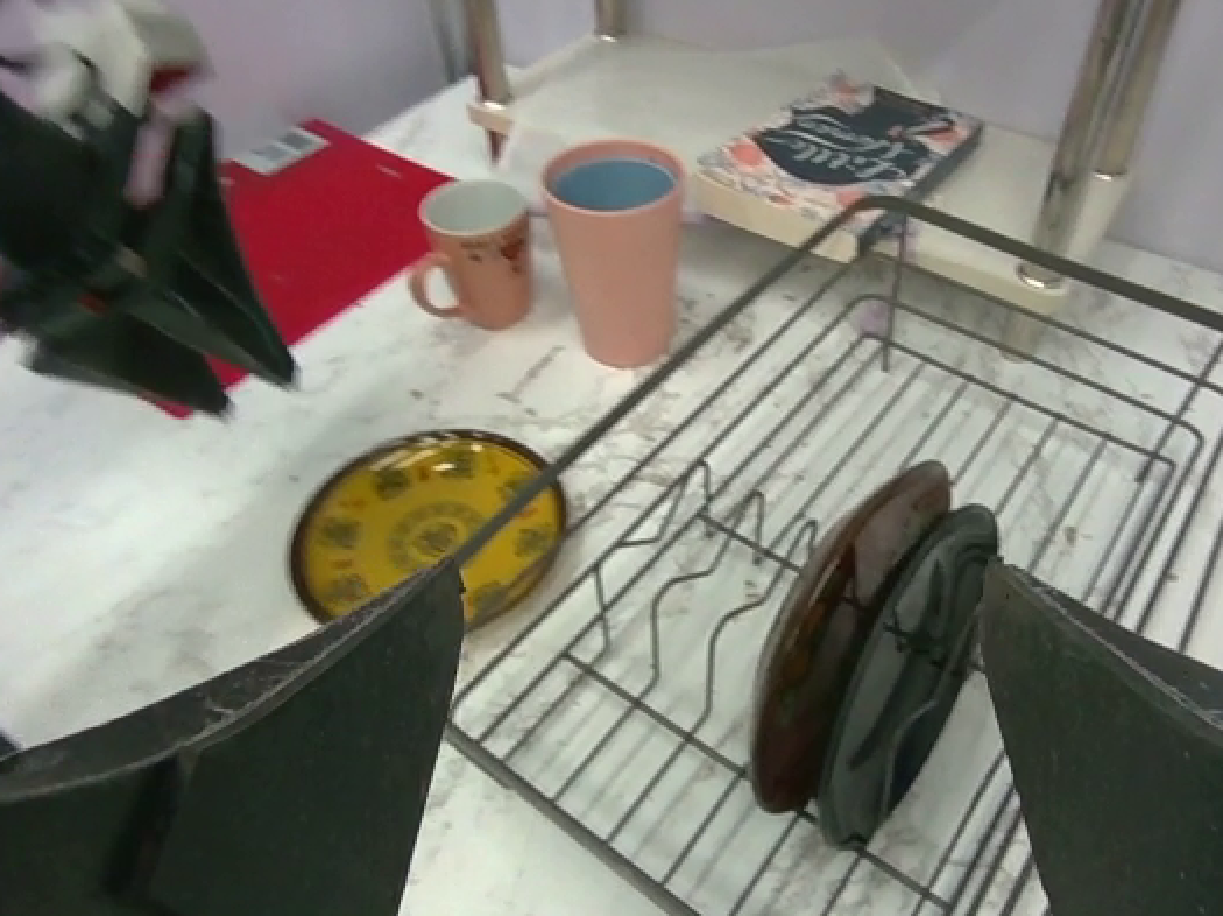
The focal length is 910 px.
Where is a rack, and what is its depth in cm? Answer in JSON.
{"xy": [1103, 446], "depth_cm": 57.1}
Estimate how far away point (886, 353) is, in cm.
61.5
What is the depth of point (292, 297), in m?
0.66
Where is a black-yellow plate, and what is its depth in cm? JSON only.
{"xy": [399, 509], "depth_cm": 52.6}
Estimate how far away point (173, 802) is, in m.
0.07
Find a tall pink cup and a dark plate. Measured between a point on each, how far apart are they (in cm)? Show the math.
Tall pink cup: at (611, 189), depth ≈ 58.5 cm
Dark plate: at (809, 656), depth ≈ 31.9 cm
Offset in the image plane ≈ 26.3 cm
Depth offset = 58.5 - 31.9 = 26.6 cm
Straight-line distance = √(offset in the image plane² + depth offset²) = √(26.3² + 26.6²) = 37.4 cm
